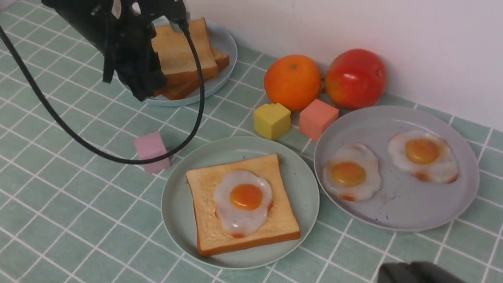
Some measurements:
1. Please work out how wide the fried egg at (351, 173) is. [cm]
7.1 cm.
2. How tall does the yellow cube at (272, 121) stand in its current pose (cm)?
4.1 cm.
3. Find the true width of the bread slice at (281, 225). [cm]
11.0 cm.
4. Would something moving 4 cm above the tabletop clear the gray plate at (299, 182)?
Yes.
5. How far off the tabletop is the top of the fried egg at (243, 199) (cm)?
4.0 cm.
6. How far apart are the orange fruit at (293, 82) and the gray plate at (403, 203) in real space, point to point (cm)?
20.4 cm.
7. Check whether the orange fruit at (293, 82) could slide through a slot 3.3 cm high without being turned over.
No.
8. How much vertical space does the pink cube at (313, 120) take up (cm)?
4.0 cm.
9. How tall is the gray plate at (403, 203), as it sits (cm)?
2.1 cm.
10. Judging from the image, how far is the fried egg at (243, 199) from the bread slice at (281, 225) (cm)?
5.2 cm.
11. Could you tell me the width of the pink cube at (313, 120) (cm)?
4.8 cm.
